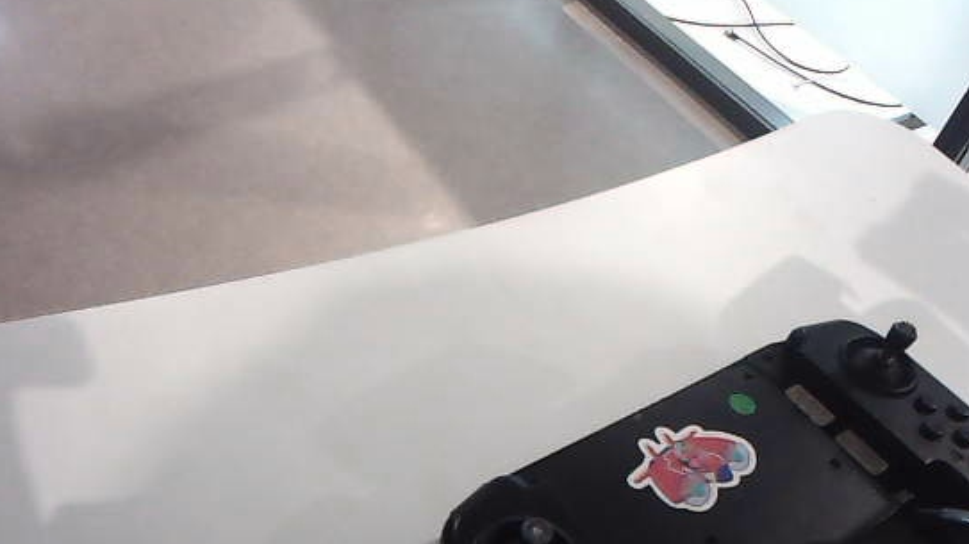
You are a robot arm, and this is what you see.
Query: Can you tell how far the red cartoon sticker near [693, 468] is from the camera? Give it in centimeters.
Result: 28.4cm
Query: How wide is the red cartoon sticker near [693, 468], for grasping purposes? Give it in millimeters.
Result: 36mm
